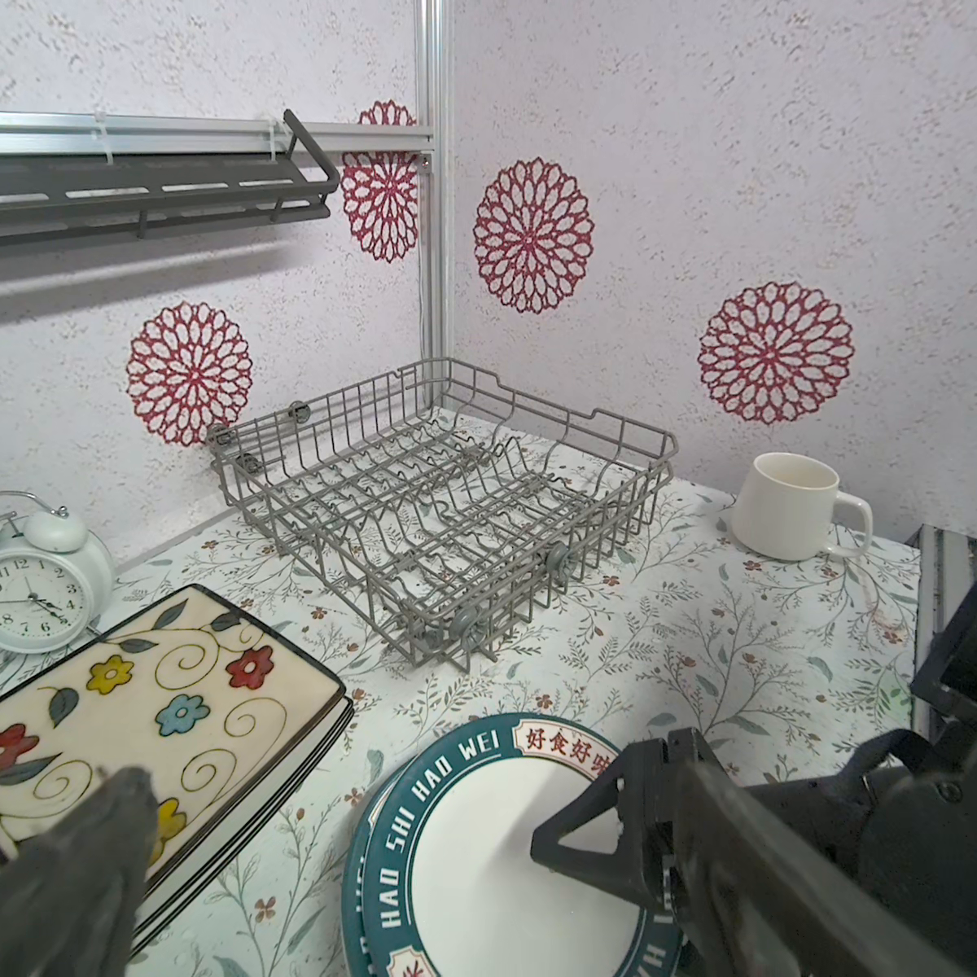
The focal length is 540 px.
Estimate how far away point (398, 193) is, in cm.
88.1
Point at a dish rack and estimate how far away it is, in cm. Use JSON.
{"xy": [444, 493], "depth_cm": 75.8}
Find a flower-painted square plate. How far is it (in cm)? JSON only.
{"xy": [189, 697], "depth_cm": 42.6}
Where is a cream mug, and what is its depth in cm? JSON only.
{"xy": [781, 514], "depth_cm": 60.1}
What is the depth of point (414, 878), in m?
0.342
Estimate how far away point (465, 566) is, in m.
0.621
